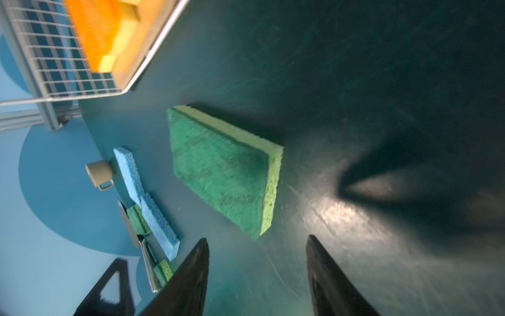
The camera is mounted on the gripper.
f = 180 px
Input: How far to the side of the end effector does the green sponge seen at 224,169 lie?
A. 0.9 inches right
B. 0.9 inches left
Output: B.
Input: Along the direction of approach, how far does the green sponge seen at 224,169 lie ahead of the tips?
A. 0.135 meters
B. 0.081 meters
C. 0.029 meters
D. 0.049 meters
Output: D.
